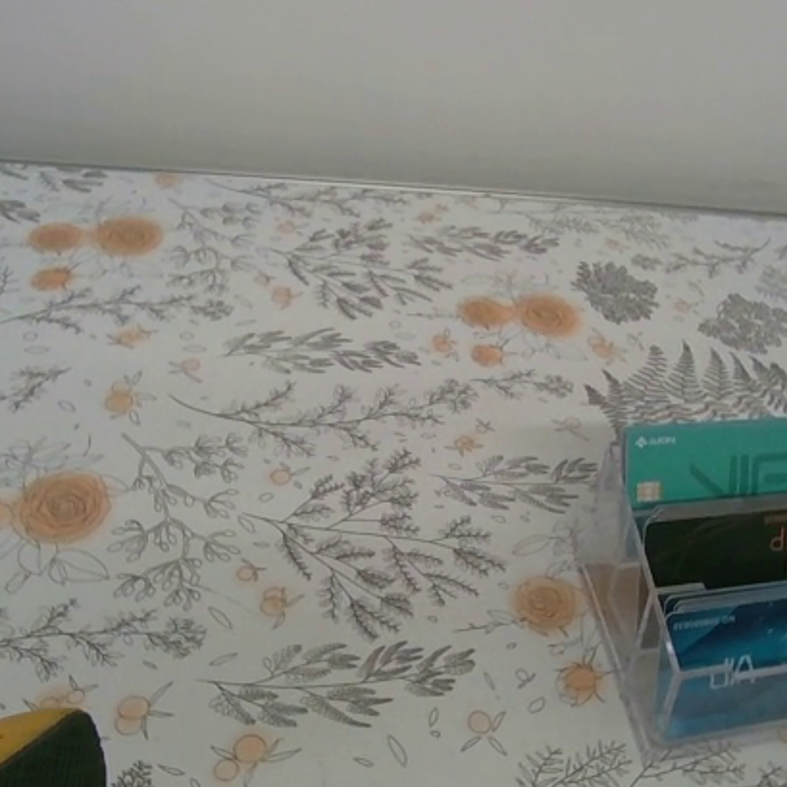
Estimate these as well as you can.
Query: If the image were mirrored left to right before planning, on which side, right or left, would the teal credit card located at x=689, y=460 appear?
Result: Left
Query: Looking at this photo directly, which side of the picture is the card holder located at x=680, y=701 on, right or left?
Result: Right
